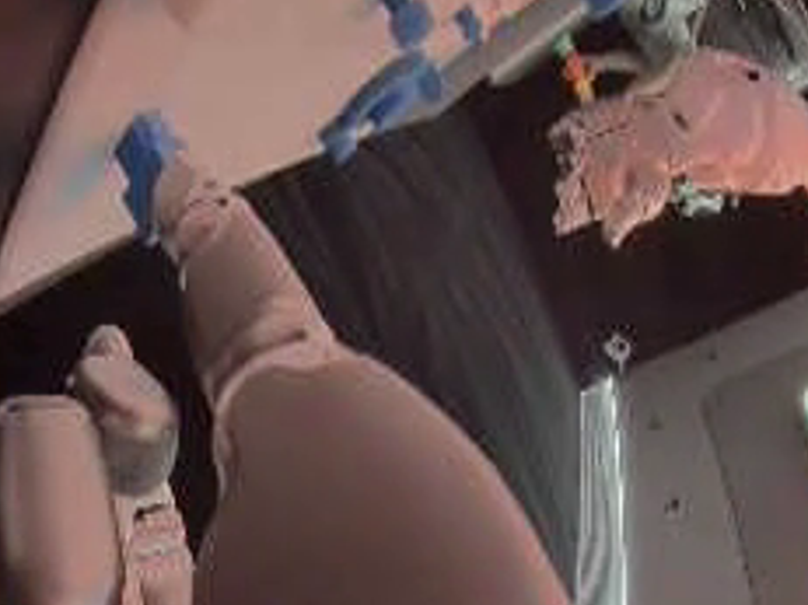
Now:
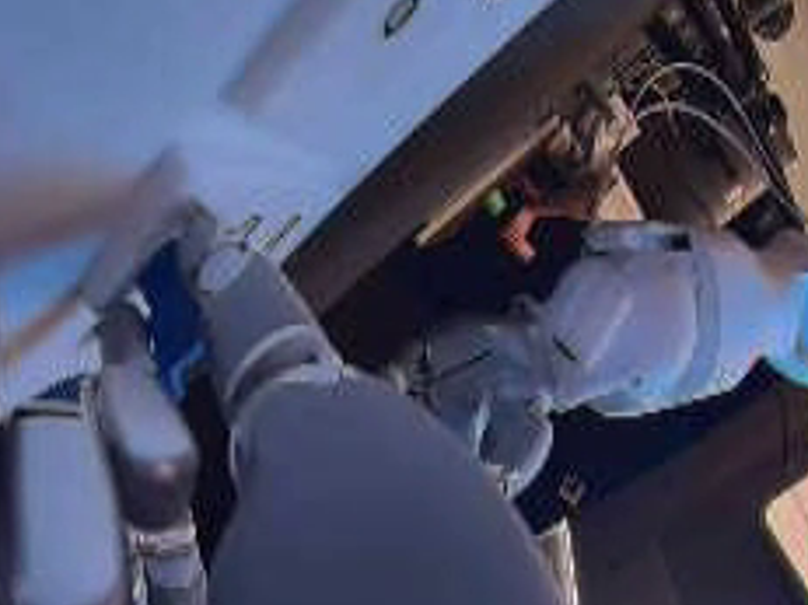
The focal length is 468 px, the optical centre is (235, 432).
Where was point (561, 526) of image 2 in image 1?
[607, 383]
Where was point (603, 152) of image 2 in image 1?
[674, 12]
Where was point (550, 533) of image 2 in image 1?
[596, 389]
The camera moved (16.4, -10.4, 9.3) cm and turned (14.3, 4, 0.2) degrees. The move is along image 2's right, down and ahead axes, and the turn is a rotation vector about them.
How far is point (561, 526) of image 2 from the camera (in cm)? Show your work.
Same point in image 1: (607, 383)
Lens distortion: too large to triangulate
Depth ≈ 250.5 cm
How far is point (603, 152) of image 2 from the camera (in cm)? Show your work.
Same point in image 1: (674, 12)
Lens distortion: too large to triangulate
Depth ≈ 98.6 cm
